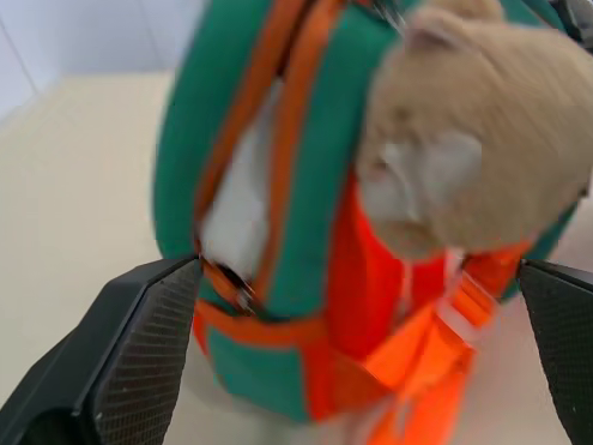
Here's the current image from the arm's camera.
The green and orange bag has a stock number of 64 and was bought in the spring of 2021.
What depth does the camera see the tan plush toy at (484, 143) at, in inches? Round it. Number only.
5
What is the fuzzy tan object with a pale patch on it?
A plush toy
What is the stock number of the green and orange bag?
The stock number of the green and orange bag is 64.
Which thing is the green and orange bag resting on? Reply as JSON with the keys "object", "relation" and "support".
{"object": "green and orange bag", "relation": "on", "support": "pale flat surface"}
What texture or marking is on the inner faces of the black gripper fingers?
Fine ridges
Are the camera and the spot at pixel (446, 167) separated by more than 2 inches?
yes
